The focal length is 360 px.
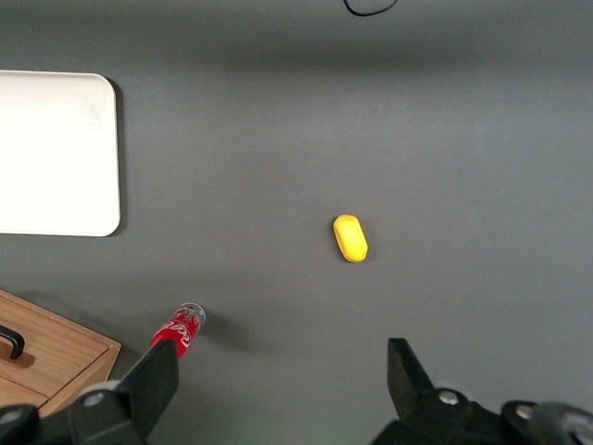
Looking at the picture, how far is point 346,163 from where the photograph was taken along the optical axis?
60.2 cm

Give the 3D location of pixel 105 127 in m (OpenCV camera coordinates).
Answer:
(-0.325, -0.159, 0.589)

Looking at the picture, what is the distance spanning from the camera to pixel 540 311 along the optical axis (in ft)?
2.11

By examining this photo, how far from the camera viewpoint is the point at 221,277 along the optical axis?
63.0 centimetres

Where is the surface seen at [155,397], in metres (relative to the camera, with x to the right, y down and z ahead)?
(-0.049, 0.059, 0.119)

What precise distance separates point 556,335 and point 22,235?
0.97 metres

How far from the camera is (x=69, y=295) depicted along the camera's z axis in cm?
63.4

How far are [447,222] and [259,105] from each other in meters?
0.38

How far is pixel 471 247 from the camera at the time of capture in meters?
0.62

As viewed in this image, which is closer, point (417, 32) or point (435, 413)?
point (435, 413)

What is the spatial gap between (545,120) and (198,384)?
2.521ft

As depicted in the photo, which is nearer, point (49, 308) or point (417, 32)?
point (417, 32)

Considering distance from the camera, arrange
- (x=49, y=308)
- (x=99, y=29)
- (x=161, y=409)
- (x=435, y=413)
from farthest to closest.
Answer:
(x=49, y=308)
(x=99, y=29)
(x=161, y=409)
(x=435, y=413)

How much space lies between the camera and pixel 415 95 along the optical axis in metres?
0.59

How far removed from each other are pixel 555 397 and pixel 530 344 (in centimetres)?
12.2

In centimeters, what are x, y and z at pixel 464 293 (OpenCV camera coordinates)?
(29.4, 12.7, 63.8)

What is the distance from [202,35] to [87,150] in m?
0.27

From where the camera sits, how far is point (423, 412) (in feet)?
0.29

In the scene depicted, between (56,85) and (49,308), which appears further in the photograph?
(49,308)

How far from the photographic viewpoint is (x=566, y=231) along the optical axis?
623 millimetres

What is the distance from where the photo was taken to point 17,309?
1.983 ft

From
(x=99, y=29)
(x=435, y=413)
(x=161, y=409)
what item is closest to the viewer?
(x=435, y=413)

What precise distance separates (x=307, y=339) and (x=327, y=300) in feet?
0.27
